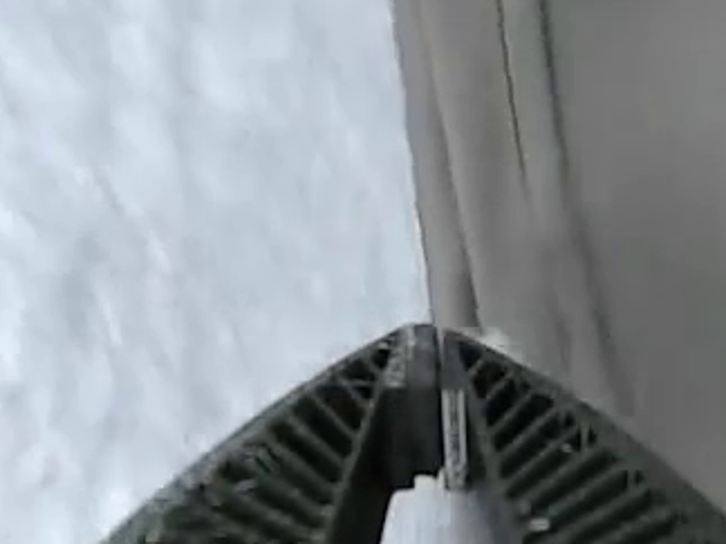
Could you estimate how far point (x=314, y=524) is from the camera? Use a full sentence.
From the viewpoint of this photo, point (x=314, y=524) is 9.7 cm away.
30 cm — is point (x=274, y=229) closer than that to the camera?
Yes.
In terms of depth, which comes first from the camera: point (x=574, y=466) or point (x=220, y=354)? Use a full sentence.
For point (x=574, y=466) versus point (x=220, y=354), closer to the camera is point (x=574, y=466).
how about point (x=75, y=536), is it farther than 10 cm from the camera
Yes.
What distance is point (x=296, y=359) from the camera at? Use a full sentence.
From the lens, point (x=296, y=359) is about 16.2 cm away.
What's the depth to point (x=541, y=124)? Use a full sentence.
Point (x=541, y=124) is at a depth of 15.0 cm.
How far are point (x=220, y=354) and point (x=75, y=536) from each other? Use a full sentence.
The segment joining point (x=220, y=354) and point (x=75, y=536) has a length of 3.7 cm.
